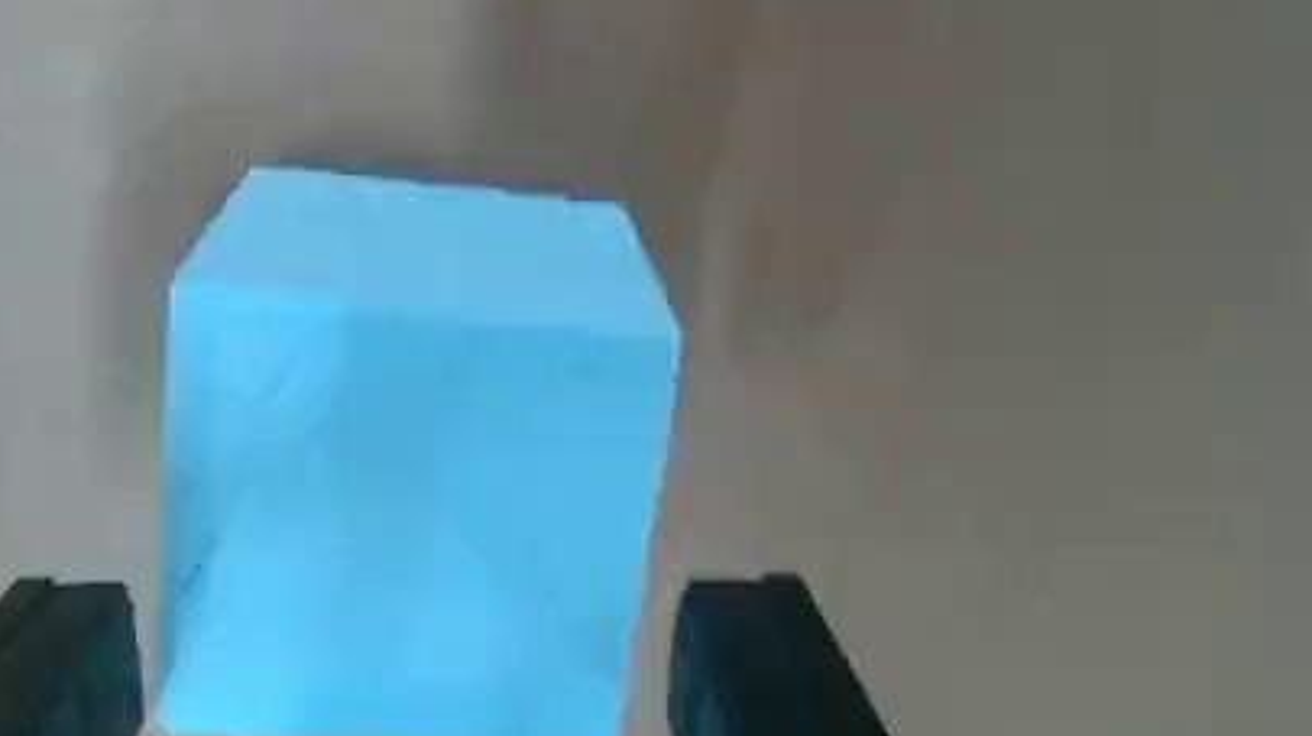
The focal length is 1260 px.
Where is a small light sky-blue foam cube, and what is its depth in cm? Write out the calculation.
Location: (416, 393)
Edge pixels: (162, 449), (660, 485)
Size in pixels = sqrt((660 - 162)**2 + (485 - 449)**2) = 499 px
Physical size ~ 6.0 cm
Distance from the camera = focal length * physical size / size in pixels = 1260 * 6.0 / 499 = 15.2 cm
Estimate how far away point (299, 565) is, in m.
0.153
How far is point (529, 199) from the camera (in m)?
0.199
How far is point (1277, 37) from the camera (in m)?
0.198
